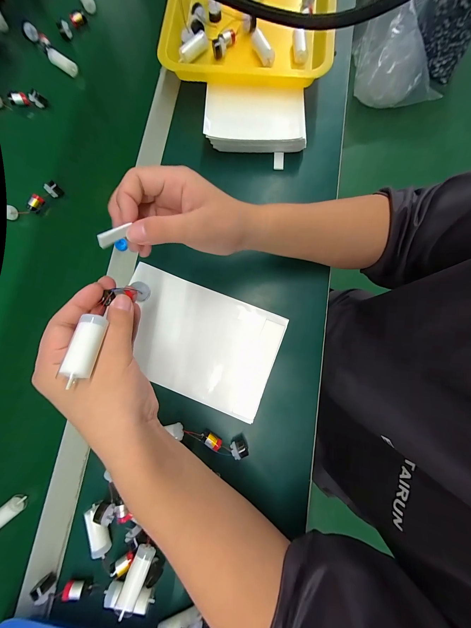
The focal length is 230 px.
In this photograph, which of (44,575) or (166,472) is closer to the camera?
(166,472)

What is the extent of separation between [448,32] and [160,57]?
1816 millimetres

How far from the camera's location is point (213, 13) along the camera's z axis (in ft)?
1.27

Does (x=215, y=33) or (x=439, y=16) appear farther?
(x=439, y=16)

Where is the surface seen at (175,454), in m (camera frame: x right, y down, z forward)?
(-0.055, 0.130, 0.213)

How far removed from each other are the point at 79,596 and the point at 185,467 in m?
0.24

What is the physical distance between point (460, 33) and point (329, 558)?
219.6 centimetres

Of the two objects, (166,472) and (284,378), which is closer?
(166,472)

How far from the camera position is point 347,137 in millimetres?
1335

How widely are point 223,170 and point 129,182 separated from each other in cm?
23.8

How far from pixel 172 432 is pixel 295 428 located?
0.16m

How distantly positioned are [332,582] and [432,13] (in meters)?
2.16

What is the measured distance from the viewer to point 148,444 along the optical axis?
0.19m

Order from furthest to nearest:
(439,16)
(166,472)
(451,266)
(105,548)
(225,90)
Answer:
(439,16) → (225,90) → (105,548) → (451,266) → (166,472)

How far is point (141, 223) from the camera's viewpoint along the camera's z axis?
7.74 inches

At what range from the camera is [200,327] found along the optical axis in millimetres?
341

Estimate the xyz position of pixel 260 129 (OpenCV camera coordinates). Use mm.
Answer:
(38, -278, 347)

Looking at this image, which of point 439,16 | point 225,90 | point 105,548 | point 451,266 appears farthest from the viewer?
point 439,16

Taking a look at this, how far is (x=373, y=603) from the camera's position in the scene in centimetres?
17.2

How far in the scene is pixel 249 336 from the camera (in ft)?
1.10

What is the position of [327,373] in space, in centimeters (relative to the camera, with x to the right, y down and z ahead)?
(13.5, 8.8, 33.9)

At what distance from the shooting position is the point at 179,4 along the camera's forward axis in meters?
0.34

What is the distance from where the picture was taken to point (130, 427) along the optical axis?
0.18m
